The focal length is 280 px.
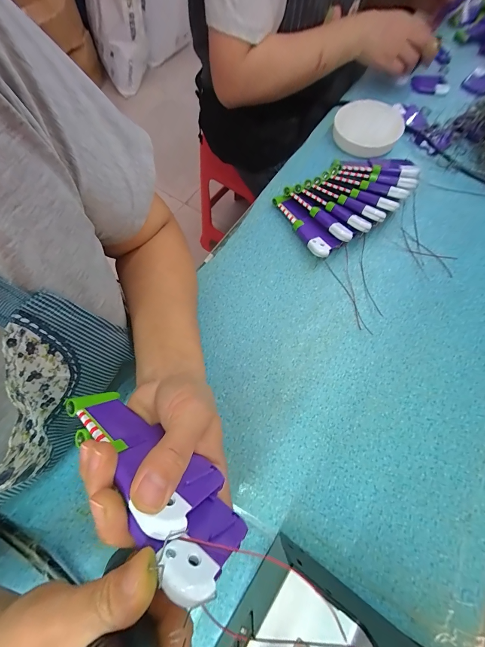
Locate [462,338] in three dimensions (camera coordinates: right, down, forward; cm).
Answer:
(27.4, 1.9, 35.3)

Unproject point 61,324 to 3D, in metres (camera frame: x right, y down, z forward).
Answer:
(-0.126, 0.001, 0.197)

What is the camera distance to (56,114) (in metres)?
0.168

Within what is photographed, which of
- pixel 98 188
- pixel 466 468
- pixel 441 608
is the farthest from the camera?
pixel 466 468

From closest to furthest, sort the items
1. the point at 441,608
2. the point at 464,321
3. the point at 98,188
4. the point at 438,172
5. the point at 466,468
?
the point at 98,188
the point at 441,608
the point at 466,468
the point at 464,321
the point at 438,172

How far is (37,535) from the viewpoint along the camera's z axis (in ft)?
0.875

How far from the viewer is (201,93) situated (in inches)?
26.81

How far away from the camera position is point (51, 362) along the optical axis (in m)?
0.202

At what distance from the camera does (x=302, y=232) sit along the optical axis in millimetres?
390

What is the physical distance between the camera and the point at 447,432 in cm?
31.0

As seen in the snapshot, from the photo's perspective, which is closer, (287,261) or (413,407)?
(413,407)

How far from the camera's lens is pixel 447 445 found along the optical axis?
305mm

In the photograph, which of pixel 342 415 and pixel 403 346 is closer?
pixel 342 415

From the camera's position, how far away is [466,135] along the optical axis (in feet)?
1.688

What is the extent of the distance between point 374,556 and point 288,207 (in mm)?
420

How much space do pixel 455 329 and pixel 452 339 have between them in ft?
0.050

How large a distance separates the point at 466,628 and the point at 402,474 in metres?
0.125

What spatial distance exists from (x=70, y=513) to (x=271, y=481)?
20.0 centimetres

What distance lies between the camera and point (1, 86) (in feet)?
0.453

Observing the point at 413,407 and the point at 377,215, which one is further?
the point at 377,215

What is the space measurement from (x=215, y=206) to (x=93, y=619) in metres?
1.537

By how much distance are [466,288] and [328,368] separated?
0.754ft

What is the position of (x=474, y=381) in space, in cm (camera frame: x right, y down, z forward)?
(27.3, 6.8, 33.3)
